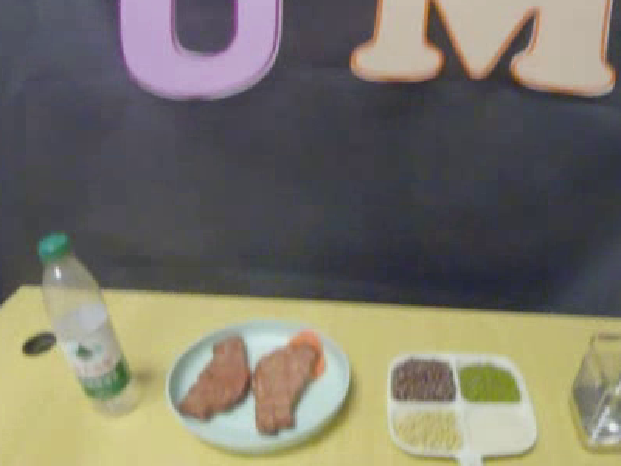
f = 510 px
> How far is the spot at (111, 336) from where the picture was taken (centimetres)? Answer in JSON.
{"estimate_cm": 50.2}
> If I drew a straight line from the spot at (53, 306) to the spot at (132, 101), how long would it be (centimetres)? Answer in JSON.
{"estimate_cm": 43.2}
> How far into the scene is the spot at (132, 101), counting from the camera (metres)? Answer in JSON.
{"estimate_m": 0.753}
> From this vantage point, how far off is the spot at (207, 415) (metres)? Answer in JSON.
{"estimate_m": 0.509}
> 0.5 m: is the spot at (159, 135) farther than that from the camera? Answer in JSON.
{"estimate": true}
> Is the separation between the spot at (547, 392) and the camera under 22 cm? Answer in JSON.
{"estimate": false}
